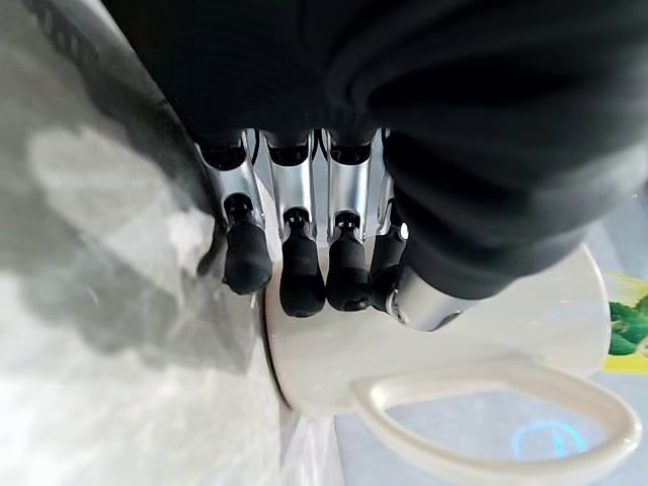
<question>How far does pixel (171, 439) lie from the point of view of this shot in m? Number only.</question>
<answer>0.089</answer>
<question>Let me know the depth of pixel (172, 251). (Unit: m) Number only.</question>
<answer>0.102</answer>
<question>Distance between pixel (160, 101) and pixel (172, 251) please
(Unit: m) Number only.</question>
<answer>0.053</answer>
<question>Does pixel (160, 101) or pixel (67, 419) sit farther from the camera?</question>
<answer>pixel (160, 101)</answer>
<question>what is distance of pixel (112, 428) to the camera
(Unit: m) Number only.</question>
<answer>0.071</answer>
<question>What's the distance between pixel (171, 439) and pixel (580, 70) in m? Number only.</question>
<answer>0.117</answer>
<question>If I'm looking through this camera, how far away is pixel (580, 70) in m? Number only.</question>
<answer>0.039</answer>
